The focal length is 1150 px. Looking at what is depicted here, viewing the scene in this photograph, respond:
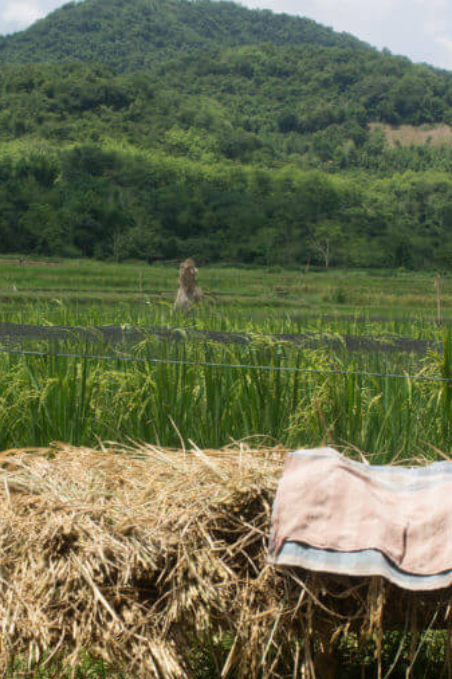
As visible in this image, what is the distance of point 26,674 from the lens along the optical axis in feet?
8.68

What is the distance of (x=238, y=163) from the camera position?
48327 mm

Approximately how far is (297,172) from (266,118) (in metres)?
15.5

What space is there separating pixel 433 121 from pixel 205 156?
69.5ft

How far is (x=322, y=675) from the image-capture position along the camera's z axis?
2827 millimetres

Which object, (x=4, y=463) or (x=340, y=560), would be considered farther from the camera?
(x=4, y=463)

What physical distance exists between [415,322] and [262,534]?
1376cm

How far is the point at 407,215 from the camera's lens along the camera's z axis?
4264 centimetres

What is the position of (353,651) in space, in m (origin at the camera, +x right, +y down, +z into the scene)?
(0.39, 0.95, 3.49)

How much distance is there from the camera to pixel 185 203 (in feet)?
124

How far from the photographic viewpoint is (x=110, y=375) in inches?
249

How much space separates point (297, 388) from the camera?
5545mm

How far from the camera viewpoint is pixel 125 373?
252 inches

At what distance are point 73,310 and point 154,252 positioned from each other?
23.2 metres

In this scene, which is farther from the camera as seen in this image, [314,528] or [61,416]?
[61,416]

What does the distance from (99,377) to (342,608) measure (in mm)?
3460

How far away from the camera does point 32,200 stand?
118ft

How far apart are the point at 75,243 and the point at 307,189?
1103 centimetres

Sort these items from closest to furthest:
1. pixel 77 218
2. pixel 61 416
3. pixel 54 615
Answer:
pixel 54 615
pixel 61 416
pixel 77 218

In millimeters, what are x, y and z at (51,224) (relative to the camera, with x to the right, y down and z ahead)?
(-5366, -3517, 35572)

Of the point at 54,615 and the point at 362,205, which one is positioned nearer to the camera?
the point at 54,615

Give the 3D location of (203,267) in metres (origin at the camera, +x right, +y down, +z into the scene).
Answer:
(-0.68, -2.11, 34.34)

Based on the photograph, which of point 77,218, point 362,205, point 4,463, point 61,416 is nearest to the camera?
point 4,463
